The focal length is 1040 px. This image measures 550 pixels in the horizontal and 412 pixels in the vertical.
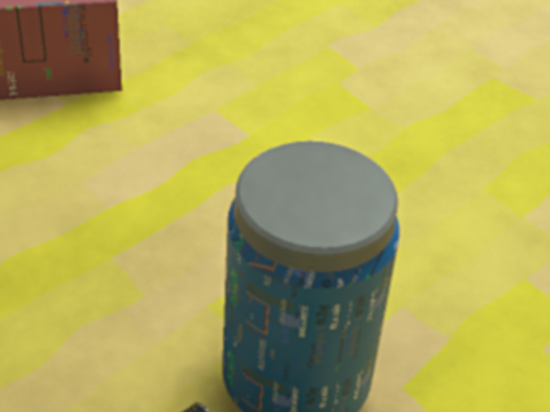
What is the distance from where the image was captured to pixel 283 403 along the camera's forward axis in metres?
0.508

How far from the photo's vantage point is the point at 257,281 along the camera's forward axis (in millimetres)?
459

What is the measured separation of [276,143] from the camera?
69.1 cm

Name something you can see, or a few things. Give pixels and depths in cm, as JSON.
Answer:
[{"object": "jar", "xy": [307, 284], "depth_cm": 44.9}, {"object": "box", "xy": [23, 28], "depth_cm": 67.1}]

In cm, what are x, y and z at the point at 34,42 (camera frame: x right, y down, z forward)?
(-15.9, -10.8, 68.0)

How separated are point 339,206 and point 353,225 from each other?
0.013m

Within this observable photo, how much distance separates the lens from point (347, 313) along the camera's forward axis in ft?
1.526

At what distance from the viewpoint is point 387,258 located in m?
0.462

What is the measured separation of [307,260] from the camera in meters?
0.442

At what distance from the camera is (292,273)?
450 mm

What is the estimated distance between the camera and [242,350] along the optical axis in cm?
50.0

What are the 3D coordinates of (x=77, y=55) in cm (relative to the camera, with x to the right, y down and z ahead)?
(-13.3, -10.1, 69.4)
